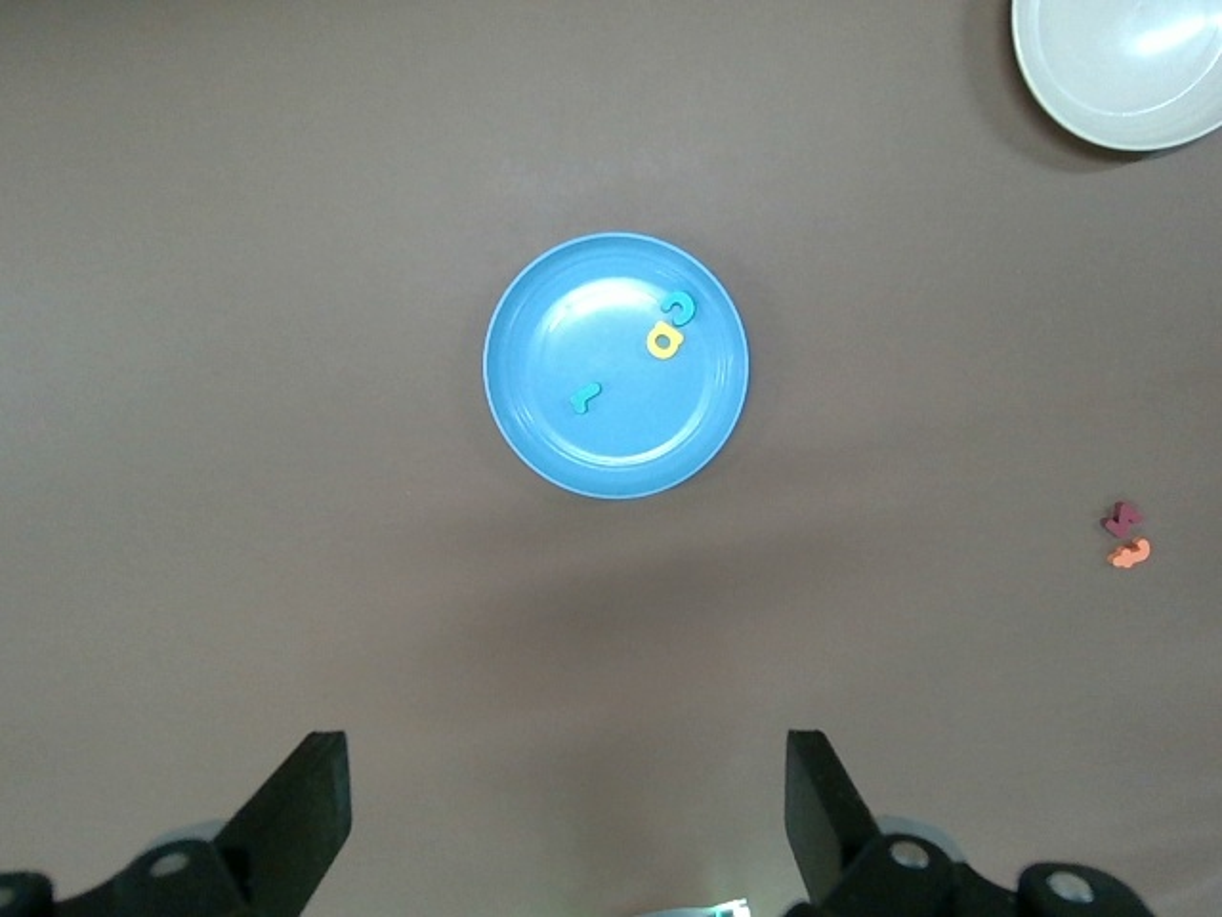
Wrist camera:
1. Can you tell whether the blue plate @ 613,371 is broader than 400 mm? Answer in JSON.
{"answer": false}
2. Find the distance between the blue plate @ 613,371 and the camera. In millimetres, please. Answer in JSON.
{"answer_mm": 567}
